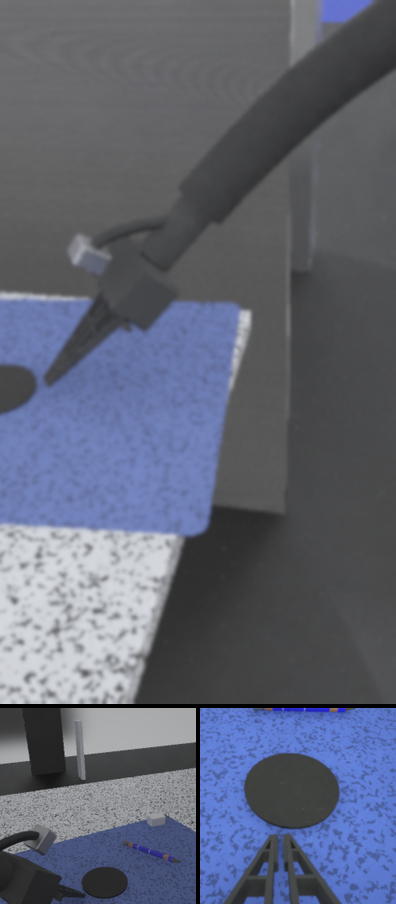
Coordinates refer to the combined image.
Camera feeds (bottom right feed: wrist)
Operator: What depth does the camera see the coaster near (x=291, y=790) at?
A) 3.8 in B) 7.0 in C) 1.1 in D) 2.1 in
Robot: B
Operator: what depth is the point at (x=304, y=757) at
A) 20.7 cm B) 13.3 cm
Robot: A
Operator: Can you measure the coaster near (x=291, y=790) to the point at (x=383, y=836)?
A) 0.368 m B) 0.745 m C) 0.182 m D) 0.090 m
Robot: D
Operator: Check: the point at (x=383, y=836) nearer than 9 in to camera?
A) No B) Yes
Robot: B
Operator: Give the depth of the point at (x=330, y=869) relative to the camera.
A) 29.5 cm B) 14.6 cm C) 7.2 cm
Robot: B
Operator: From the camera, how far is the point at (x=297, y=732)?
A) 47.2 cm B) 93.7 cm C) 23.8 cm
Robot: C
